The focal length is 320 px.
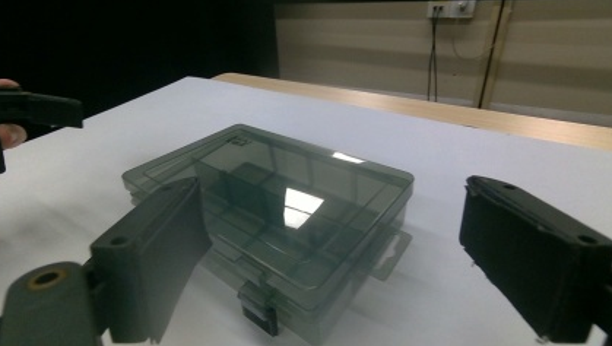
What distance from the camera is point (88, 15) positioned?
0.795m

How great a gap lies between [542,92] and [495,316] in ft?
4.860

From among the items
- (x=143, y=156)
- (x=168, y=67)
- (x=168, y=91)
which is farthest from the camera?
(x=168, y=67)

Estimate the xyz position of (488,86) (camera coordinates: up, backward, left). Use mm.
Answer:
(378, -1387, -801)

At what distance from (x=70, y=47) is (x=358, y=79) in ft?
4.023

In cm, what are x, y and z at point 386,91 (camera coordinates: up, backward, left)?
(41.4, -160.7, -40.6)

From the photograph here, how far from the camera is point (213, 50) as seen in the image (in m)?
1.134

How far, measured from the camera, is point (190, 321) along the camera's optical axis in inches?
8.26

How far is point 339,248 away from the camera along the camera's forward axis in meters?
0.247

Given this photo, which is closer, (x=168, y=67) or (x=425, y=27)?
(x=168, y=67)

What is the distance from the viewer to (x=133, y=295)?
0.065m

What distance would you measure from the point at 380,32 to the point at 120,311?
63.01 inches

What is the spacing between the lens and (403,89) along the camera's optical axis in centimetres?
156.1

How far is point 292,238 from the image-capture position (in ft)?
0.854

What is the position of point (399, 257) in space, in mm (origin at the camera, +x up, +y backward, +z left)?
(-62, -231, -68)

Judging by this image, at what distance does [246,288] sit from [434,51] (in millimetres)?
1487

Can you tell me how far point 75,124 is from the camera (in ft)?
0.881

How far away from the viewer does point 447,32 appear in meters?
1.340

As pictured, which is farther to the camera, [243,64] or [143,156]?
[243,64]

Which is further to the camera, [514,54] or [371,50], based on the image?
[371,50]

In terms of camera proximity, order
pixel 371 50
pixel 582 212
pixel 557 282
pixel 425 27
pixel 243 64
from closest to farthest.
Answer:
pixel 557 282 < pixel 582 212 < pixel 243 64 < pixel 425 27 < pixel 371 50

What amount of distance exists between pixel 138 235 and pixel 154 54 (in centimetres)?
106.0

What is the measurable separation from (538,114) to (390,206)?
151.4 cm
